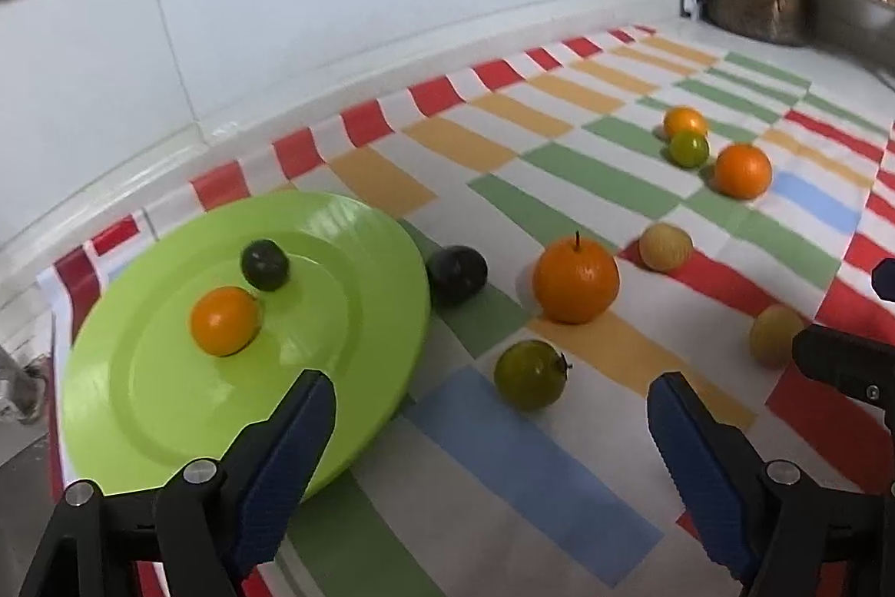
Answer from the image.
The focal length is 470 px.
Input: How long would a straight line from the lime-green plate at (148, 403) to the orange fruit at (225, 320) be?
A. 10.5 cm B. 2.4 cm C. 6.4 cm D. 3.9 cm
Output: C
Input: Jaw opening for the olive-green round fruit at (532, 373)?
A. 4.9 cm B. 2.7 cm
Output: B
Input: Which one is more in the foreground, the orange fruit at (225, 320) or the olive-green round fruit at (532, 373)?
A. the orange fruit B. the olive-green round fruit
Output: B
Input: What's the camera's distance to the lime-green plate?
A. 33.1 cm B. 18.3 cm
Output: B
